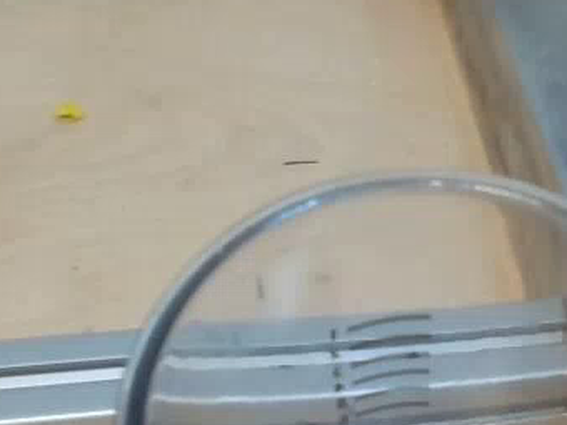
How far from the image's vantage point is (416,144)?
1.269 ft

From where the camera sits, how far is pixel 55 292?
12.94 inches

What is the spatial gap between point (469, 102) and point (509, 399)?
0.26 metres

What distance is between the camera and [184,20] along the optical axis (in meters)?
0.46

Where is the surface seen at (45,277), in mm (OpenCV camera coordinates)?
(-76, 21, 334)

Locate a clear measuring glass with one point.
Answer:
(429,424)

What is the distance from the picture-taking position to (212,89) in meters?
0.42

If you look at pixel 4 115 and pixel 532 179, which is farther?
pixel 4 115

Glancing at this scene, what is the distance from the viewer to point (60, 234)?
1.151 feet

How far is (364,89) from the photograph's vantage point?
0.42 metres

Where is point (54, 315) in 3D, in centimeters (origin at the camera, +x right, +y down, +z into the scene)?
(-7.1, 3.2, 32.1)

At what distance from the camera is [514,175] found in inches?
13.27

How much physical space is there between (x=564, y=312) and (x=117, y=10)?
1.114 feet

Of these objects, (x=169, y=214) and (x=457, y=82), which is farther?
(x=457, y=82)

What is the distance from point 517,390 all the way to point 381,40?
0.30 metres

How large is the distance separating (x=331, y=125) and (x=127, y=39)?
10.7 centimetres

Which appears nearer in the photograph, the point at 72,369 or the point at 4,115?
the point at 72,369

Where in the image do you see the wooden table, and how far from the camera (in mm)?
(79, 204), 363 mm

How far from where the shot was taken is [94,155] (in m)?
0.39
